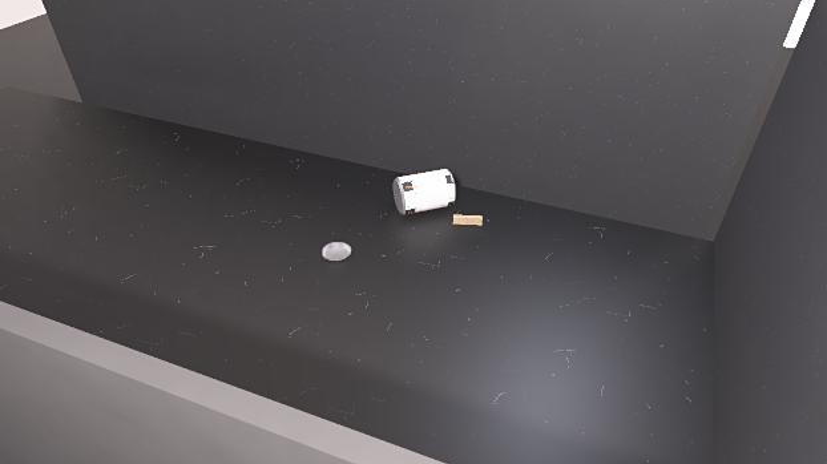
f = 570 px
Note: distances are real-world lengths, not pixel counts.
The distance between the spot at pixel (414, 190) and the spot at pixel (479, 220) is 5 inches.
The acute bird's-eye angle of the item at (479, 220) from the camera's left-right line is 4 deg.
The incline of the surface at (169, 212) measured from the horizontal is 0 deg.
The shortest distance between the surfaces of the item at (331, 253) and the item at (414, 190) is 5 inches.
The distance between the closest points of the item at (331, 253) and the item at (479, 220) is 8 inches.
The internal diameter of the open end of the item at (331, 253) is 2 inches.
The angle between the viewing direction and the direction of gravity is 52 deg.
